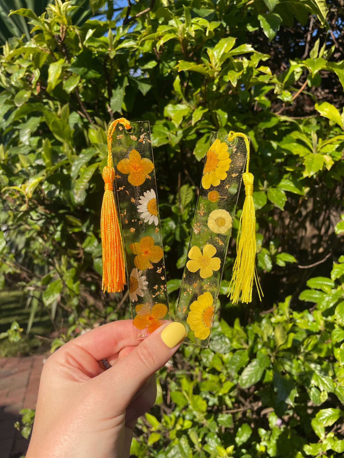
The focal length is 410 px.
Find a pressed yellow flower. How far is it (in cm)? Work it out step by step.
Location: (216, 164)
Opposite edges: (208, 188), (222, 142)
Size in pixels = sqrt((222 - 208)^2 + (188 - 142)^2) = 48 px
Actual size: about 3.0 cm
Depth = focal length * actual size / size in pixels = 410 * 3.0 / 48 = 25.6 cm
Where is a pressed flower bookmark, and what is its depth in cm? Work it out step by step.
Location: (140, 225)
Opposite edges: (131, 123), (151, 332)
Size in pixels = sqrt((151 - 131)^2 + (332 - 123)^2) = 210 px
Actual size: about 13.4 cm
Depth = focal length * actual size / size in pixels = 410 * 13.4 / 210 = 26.2 cm
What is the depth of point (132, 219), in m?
0.259
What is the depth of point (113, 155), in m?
0.255
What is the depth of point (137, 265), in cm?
26.2
